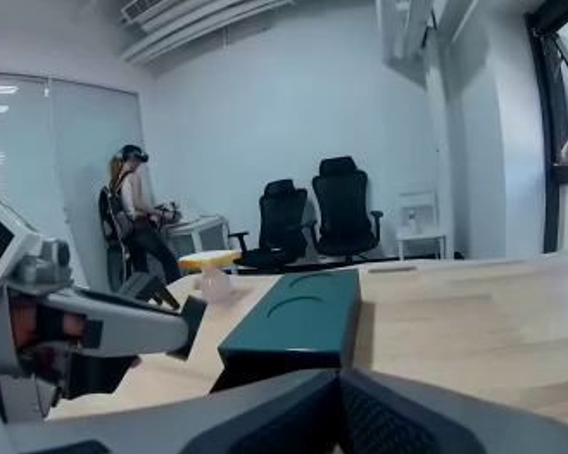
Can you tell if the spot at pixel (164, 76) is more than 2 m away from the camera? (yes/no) Yes
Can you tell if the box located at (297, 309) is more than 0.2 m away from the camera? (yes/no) Yes
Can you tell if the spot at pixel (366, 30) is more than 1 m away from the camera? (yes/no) Yes
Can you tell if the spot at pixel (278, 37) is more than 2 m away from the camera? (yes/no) Yes
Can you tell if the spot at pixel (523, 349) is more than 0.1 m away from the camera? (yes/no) Yes
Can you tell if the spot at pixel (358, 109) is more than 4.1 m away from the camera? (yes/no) No
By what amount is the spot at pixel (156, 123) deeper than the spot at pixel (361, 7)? Approx. 1.0 m
